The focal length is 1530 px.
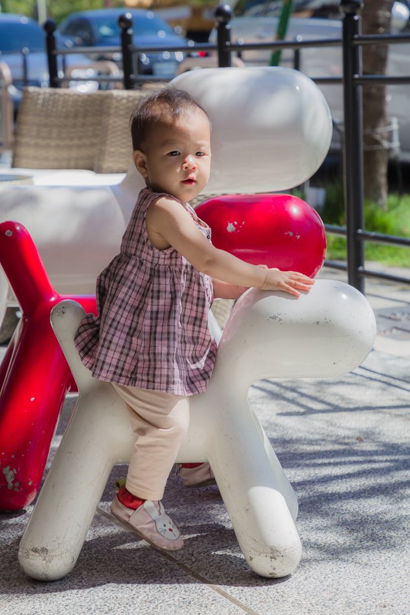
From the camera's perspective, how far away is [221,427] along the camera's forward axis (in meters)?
3.49

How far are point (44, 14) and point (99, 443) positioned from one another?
48.1 m

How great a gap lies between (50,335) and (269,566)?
3.58 feet

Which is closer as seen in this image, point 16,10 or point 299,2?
point 299,2

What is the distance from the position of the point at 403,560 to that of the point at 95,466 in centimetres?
74

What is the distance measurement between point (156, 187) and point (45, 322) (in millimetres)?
743

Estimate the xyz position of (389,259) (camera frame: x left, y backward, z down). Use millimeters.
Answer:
(-1114, -9211, -291)

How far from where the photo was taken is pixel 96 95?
29.4 feet

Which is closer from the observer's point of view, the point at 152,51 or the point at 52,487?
the point at 52,487

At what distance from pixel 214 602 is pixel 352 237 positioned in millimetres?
3460

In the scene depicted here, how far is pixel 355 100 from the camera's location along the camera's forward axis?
21.0 ft

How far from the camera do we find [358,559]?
3524 mm

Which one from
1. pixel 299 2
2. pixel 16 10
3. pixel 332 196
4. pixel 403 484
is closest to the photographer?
pixel 403 484

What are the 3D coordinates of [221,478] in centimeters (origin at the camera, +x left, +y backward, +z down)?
(-4, -348, 39)

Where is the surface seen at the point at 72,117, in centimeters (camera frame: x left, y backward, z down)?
(80, -922, -115)

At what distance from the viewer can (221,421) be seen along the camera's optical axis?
11.5ft

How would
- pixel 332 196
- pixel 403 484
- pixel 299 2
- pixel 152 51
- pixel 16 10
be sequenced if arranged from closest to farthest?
pixel 403 484, pixel 152 51, pixel 332 196, pixel 299 2, pixel 16 10

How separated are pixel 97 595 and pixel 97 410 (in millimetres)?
445

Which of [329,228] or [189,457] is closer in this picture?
[189,457]

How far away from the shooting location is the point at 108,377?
3431 millimetres

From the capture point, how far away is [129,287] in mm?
3480

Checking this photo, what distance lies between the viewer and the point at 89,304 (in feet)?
13.7

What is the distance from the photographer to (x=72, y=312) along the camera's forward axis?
3586mm
